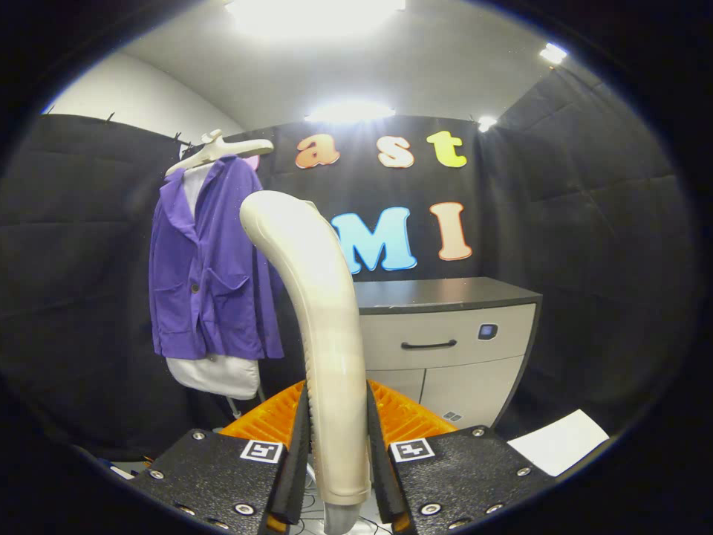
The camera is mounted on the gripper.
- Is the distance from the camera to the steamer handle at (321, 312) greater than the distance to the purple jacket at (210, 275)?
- No.
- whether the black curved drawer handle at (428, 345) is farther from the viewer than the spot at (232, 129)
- No.
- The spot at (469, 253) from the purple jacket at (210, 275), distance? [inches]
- 38.4 in.
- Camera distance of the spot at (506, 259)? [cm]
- 90.3 cm.
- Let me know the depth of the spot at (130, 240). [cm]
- 75.4 cm.
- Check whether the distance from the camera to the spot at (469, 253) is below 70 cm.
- No.
